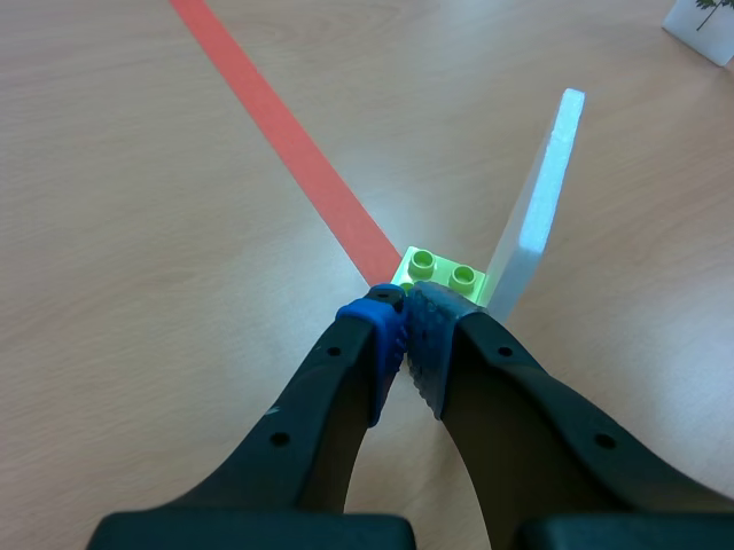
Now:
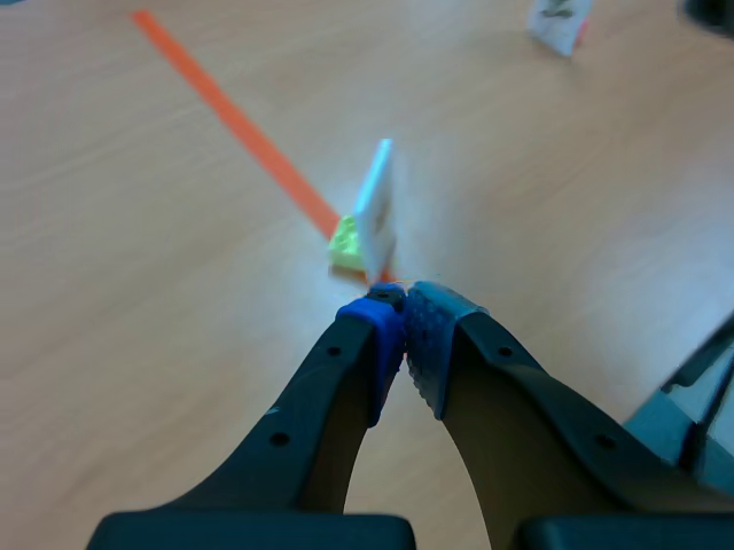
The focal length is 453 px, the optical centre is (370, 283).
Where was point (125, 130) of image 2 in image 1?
out of view
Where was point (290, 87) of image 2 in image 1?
[271, 58]
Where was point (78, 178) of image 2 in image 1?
out of view
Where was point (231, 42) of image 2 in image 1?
out of view
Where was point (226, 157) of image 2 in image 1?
[138, 151]
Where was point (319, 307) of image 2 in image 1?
hidden
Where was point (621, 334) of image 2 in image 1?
out of view
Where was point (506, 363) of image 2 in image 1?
on the gripper
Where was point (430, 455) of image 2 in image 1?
out of view
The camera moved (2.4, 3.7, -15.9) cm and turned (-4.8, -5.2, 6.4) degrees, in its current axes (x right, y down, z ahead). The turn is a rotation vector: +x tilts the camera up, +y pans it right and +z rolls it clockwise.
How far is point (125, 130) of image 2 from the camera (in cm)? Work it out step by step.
Match in image 1: out of view, so can't triangulate
Estimated depth ~ 37.2 cm
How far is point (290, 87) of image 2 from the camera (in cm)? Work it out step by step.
Match in image 1: (271, 58)
Lens distortion: small
Corrected for the turn = (271, 58) rotated by (4.8, 5.2, -6.4) degrees = (283, 24)
Disparity in y = 24 - 87 = -63 px
Pixels from centre = 24 - 283 = -259 px
Depth = (focal length * move down - pixels from centre * move ahead) / disparity = (453 * 3.7 - (-259) * (-15.9)) / (-63) = (1676.1 - 4118.1) / (-63) = -2442 / (-63) = 38.8 cm
